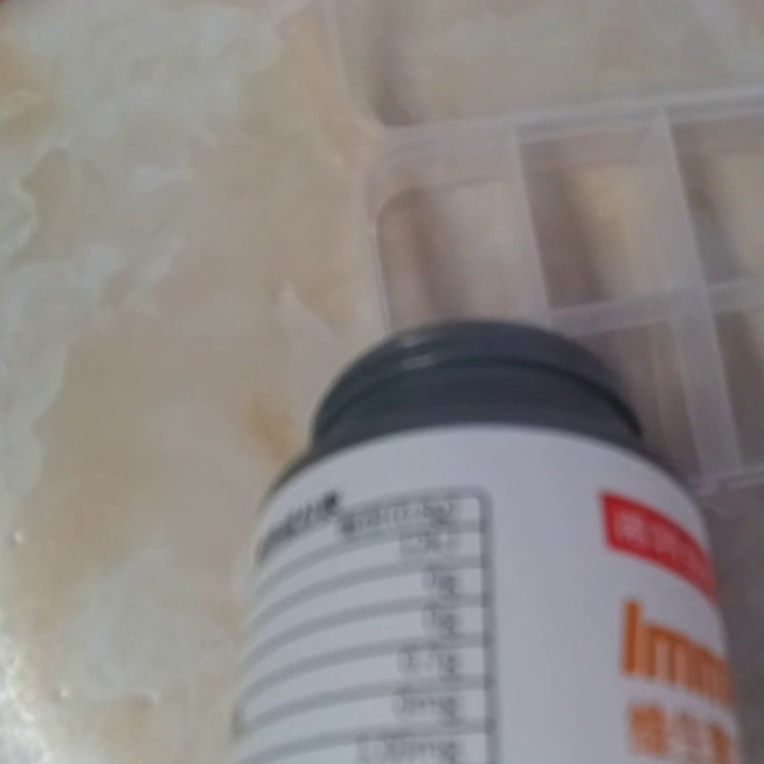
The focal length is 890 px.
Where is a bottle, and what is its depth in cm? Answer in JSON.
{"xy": [486, 654], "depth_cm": 6.9}
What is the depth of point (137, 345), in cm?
15.1
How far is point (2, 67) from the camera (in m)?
0.155
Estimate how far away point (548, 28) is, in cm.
16.3
